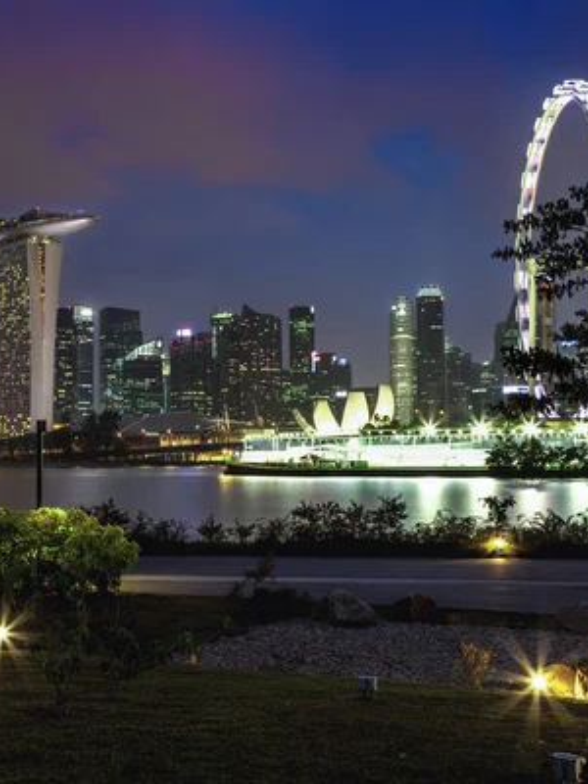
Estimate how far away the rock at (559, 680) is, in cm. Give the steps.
Opposite edges: (559, 662), (559, 696)
Physical span ≈ 27.6 cm
Apparent span = 696 − 662 = 34 px
Focal length ≈ 1060 px
Depth = focal length × physical span / apparent span = 1060 × 27.6 / 34 = 860.5 cm
